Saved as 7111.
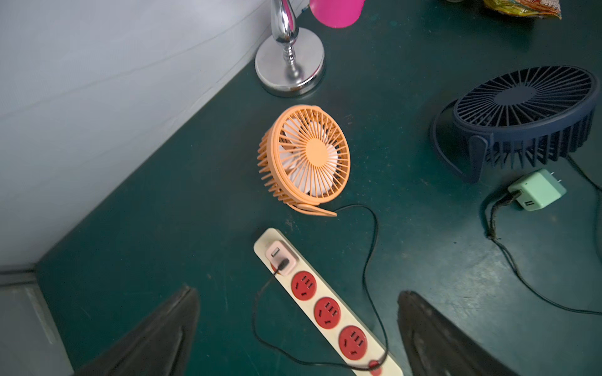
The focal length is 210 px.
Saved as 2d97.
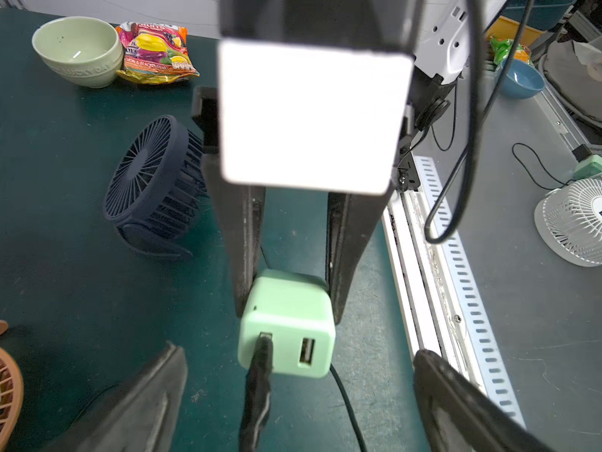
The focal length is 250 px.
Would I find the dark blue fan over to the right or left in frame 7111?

right

